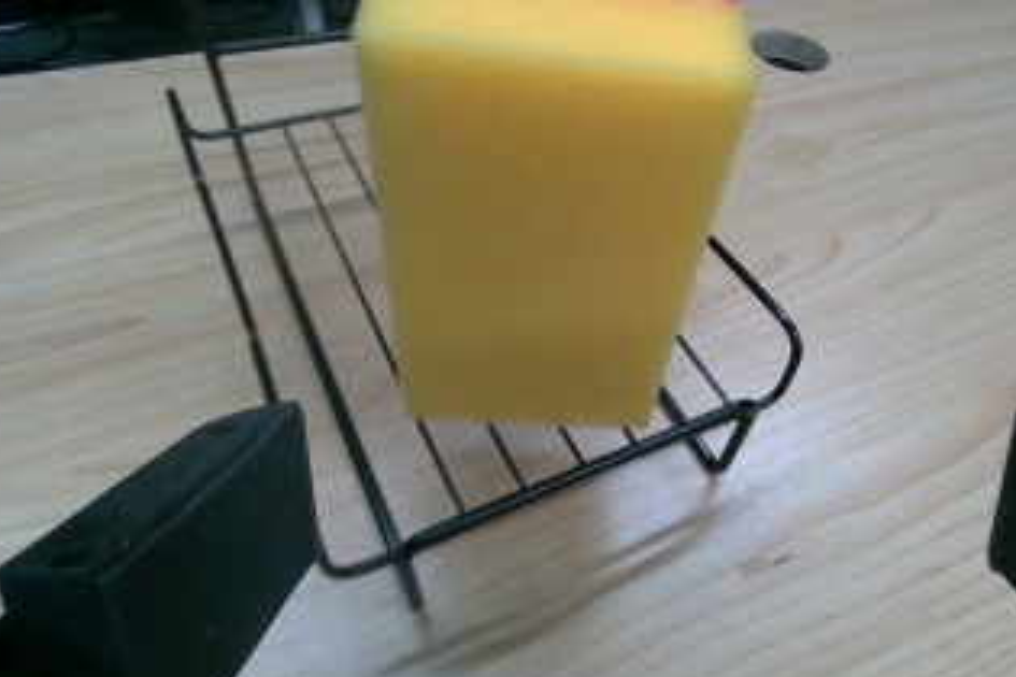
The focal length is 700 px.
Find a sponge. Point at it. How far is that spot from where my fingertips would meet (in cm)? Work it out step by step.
Where the fingertips would meet: at (644, 427), depth ~ 11.2 cm
Sponge: at (549, 207), depth ~ 13.7 cm
Ahead = object depth - fingertip depth = 13.7 - 11.2 = 2.5 cm
Right of the fingertips ~ -1.6 cm
Down from the fingertips ~ -4.2 cm
Total distance = sqrt(ahead**2 + right**2 + down**2) = sqrt(2.5**2 + (-1.6)**2 + (-4.2)**2) = 5.1 cm
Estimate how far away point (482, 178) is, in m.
0.131
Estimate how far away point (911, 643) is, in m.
0.210
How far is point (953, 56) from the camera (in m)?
0.447
